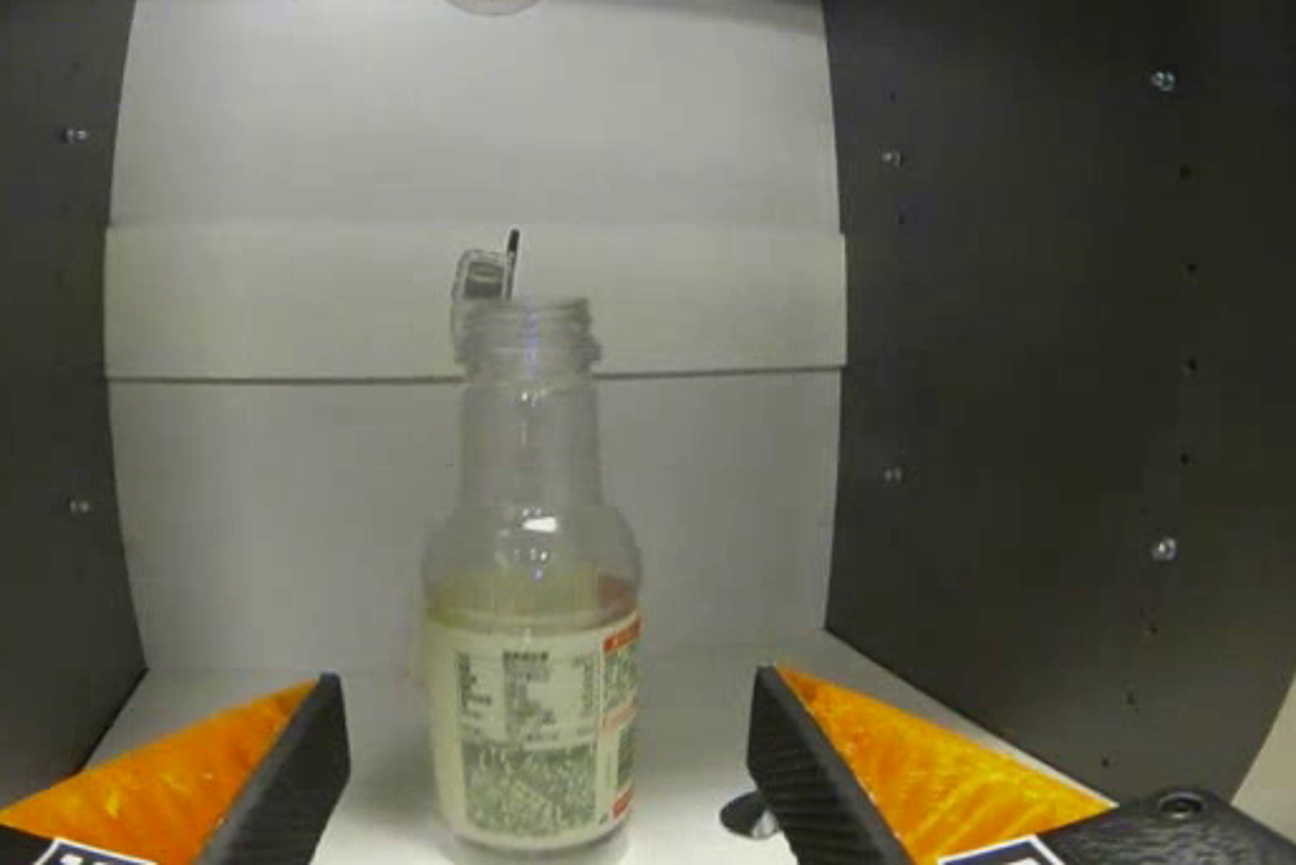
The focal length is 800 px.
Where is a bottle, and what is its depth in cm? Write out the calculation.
Location: (535, 561)
Endpoints: (424, 581), (639, 581)
Size in the image = 639 - 424 = 215 px
Actual size ~ 5.6 cm
Depth = focal length * actual size / size in the image = 800 * 5.6 / 215 = 20.8 cm
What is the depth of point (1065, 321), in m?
0.24
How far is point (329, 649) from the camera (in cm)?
34.2
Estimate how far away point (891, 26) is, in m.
0.33
